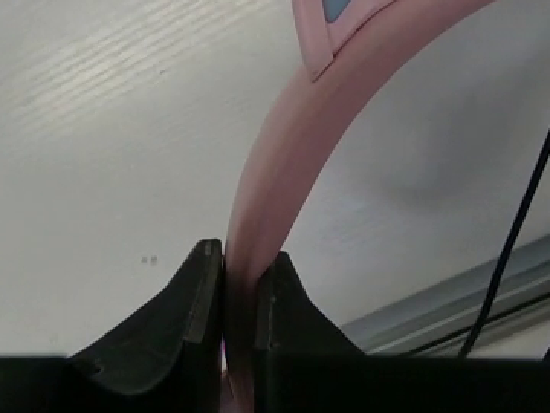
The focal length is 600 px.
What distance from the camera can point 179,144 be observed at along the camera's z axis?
30.3 centimetres

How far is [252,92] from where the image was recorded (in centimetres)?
29.1

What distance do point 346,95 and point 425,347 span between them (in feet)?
0.84

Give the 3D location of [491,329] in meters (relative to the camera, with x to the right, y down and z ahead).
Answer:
(0.118, 0.067, 0.329)

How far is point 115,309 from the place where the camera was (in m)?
0.34

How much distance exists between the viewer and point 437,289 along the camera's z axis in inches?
12.76

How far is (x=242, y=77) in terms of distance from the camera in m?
0.29

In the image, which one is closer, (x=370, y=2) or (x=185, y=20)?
(x=370, y=2)

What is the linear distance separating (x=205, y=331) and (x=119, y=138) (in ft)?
0.75

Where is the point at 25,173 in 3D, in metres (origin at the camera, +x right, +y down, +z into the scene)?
(-0.131, -0.017, 0.312)

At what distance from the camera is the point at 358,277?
324 mm

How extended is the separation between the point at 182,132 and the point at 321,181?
74 mm

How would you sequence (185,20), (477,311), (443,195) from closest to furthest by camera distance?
(185,20) → (443,195) → (477,311)

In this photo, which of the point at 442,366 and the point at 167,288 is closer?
the point at 442,366

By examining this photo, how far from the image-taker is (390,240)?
1.034 ft

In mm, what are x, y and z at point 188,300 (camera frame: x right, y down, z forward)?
(-15, 16, 102)

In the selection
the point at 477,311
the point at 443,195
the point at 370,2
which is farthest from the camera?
the point at 477,311

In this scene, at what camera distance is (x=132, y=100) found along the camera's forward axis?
0.29 m

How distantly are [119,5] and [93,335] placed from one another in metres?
0.18

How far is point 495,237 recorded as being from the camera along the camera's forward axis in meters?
0.31

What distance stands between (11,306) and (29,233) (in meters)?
0.05

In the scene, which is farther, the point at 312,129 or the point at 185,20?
the point at 185,20

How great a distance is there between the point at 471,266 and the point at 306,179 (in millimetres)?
227
